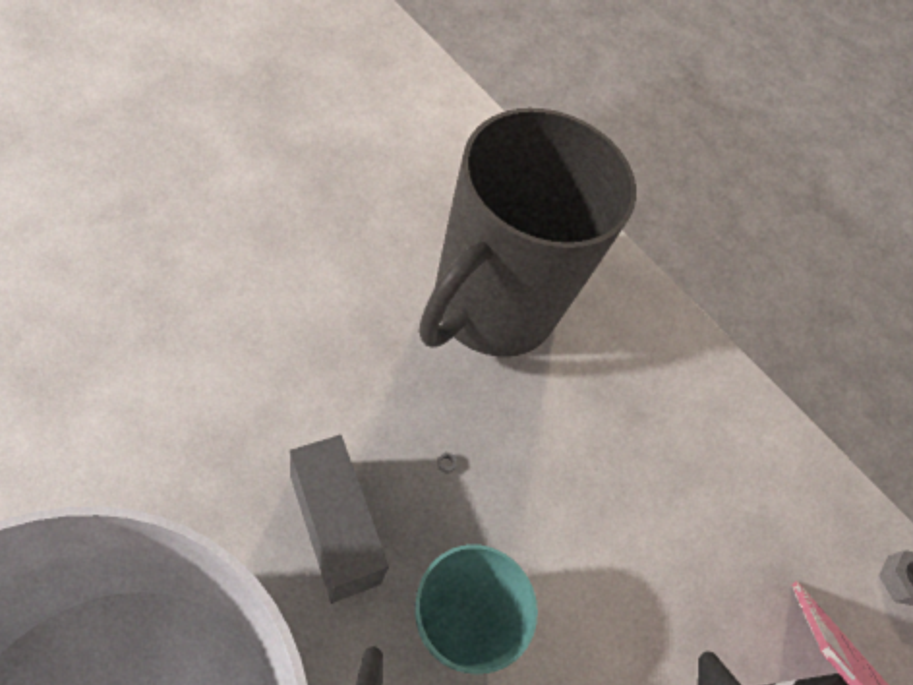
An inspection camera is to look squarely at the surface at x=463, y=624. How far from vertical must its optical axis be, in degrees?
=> 0°
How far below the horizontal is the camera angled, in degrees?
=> 59°
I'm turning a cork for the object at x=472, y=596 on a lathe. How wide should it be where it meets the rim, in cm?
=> 5.0 centimetres
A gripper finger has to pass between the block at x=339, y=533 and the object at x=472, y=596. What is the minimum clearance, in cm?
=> 1.6 centimetres
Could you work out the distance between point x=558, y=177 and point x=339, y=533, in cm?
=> 22.3 centimetres
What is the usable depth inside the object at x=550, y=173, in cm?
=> 11.2 centimetres
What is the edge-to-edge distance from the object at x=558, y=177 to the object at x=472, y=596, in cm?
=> 10.4 centimetres
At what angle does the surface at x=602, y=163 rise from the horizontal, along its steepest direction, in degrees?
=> 89°
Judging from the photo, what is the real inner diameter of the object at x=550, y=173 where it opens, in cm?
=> 8.2 centimetres
